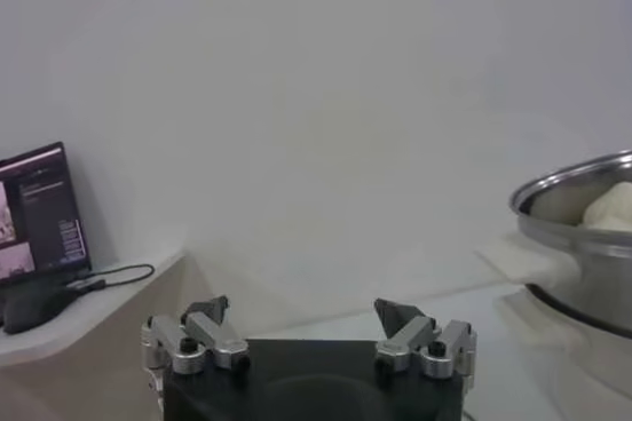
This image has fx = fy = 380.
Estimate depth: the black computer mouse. Approximately 47.5 centimeters.
